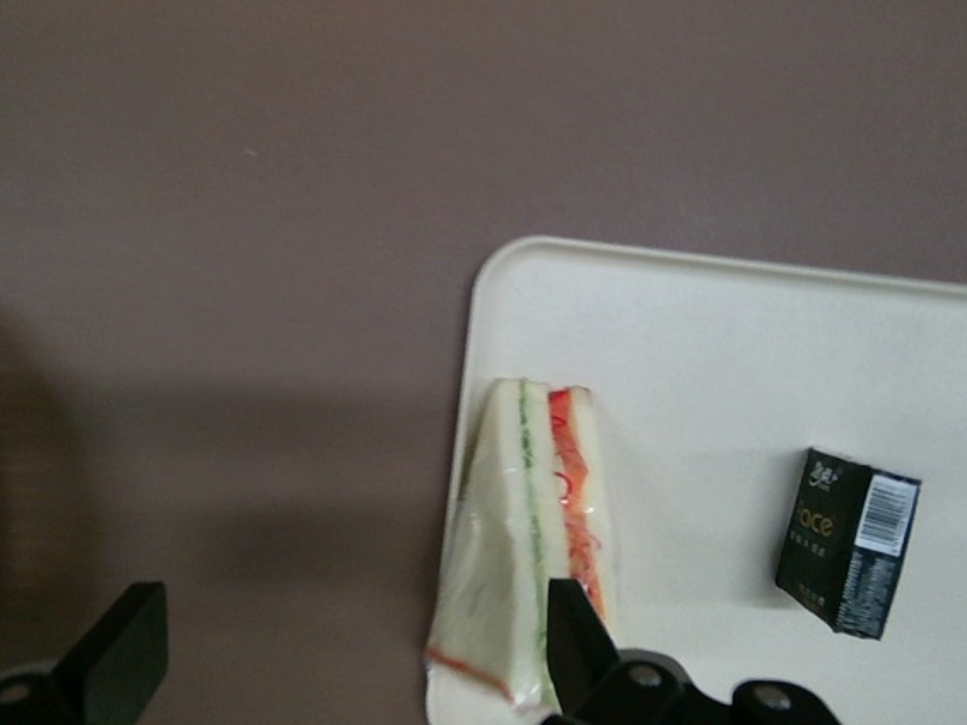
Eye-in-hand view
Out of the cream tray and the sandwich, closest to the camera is the sandwich.
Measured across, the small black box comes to 5.2 centimeters.
